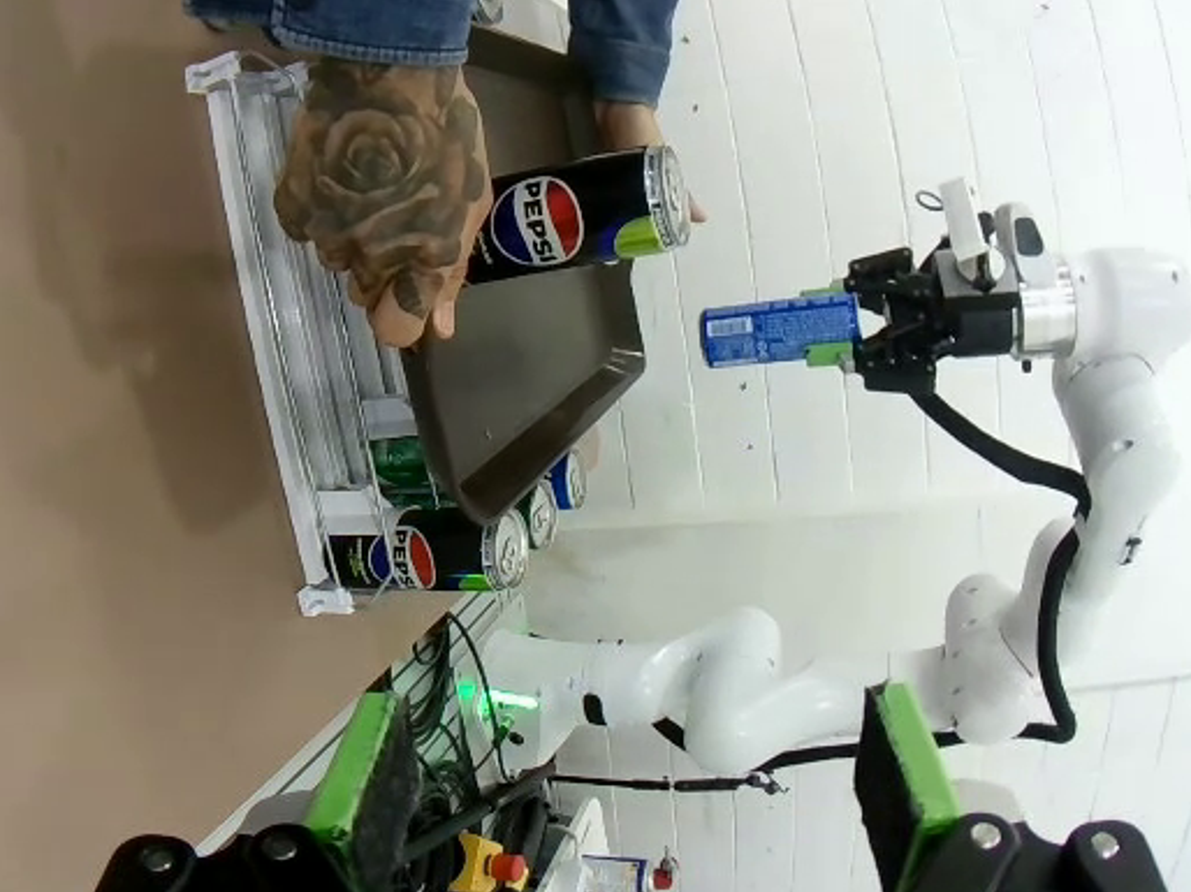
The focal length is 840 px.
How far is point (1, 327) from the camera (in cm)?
35.9
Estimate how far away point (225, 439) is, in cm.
51.1
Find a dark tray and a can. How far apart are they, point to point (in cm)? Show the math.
Dark tray: pixel (543, 355), depth ≈ 61.8 cm
Can: pixel (603, 209), depth ≈ 43.7 cm
Offset in the image plane ≈ 6.5 cm
Depth offset = 61.8 − 43.7 = 18.1 cm
Straight-line distance = √(offset in the image plane² + depth offset²) = √(6.5² + 18.1²) = 19.2 cm
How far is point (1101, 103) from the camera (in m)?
1.45
